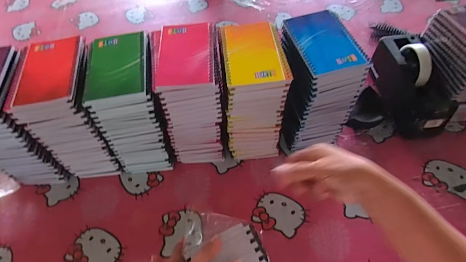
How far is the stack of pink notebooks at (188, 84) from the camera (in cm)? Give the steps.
Edge pixels: (183, 24), (191, 163)
Real size ~ 24.8 cm
Size in pixels = sqrt((191 - 183)**2 + (163 - 24)**2) = 139 px
Focal length ~ 290 px
Depth = focal length * real size / size in pixels = 290 * 24.8 / 139 = 51.7 cm
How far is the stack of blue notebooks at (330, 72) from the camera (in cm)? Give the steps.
Edge pixels: (326, 9), (325, 142)
Real size ~ 24.3 cm
Size in pixels = sqrt((326 - 325)**2 + (142 - 9)**2) = 133 px
Depth = focal length * real size / size in pixels = 290 * 24.3 / 133 = 53.0 cm
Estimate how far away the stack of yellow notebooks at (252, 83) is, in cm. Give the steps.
Edge pixels: (253, 23), (263, 158)
Real size ~ 24.3 cm
Size in pixels = sqrt((263 - 253)**2 + (158 - 23)**2) = 135 px
Depth = focal length * real size / size in pixels = 290 * 24.3 / 135 = 52.2 cm
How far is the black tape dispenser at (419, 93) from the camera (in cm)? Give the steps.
Edge pixels: (382, 36), (437, 134)
Real size ~ 22.3 cm
Size in pixels = sqrt((437 - 382)**2 + (134 - 36)**2) = 112 px
Depth = focal length * real size / size in pixels = 290 * 22.3 / 112 = 57.7 cm
